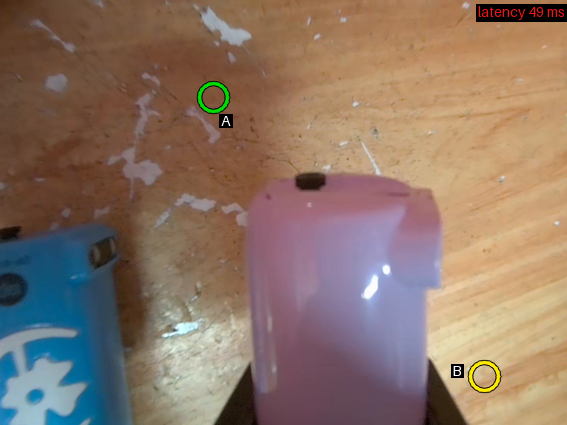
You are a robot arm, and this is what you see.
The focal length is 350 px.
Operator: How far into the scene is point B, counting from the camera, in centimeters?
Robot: In this image, the depth of point B is roughly 16.5 centimetres.
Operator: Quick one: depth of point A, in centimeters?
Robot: From the viewpoint of this photo, point A is 13.1 centimetres away.
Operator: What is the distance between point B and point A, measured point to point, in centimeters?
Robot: Between point B and point A, the distance is 17.1 centimetres.
